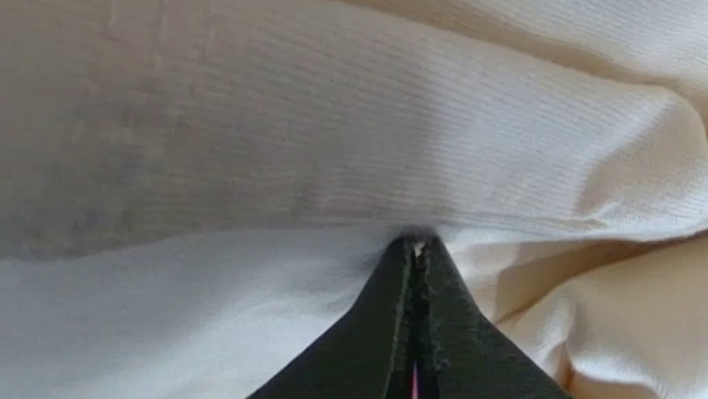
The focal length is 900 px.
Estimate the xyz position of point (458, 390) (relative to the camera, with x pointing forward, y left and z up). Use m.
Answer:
(0.087, -0.010, -0.018)

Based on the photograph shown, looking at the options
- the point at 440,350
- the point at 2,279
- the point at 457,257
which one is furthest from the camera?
the point at 457,257

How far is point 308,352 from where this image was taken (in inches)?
3.84

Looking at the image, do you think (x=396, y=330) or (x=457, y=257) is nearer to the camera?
(x=396, y=330)

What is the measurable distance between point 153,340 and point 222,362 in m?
0.015

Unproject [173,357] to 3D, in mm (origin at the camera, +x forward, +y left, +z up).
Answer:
(151, 29, -26)

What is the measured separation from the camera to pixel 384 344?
10.0 centimetres

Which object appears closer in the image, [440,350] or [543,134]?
[440,350]

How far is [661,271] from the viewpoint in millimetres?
161

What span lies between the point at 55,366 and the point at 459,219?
0.220ft

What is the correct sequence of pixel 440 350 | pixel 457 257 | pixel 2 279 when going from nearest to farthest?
pixel 440 350, pixel 2 279, pixel 457 257

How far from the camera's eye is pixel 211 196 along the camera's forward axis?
0.111m

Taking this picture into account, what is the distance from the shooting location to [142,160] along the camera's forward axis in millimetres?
103

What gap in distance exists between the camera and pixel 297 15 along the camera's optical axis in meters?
0.102

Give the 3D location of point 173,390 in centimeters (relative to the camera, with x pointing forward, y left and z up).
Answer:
(15.8, 3.0, -3.2)

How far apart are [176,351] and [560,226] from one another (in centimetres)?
6.5

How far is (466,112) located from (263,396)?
0.050 meters

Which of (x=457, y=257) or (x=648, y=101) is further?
(x=457, y=257)

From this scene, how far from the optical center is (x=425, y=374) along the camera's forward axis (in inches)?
3.58

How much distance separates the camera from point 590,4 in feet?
0.380

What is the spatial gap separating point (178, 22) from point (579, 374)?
10.8 centimetres

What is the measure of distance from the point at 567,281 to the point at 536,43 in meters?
0.060

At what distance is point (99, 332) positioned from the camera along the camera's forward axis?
0.140 metres
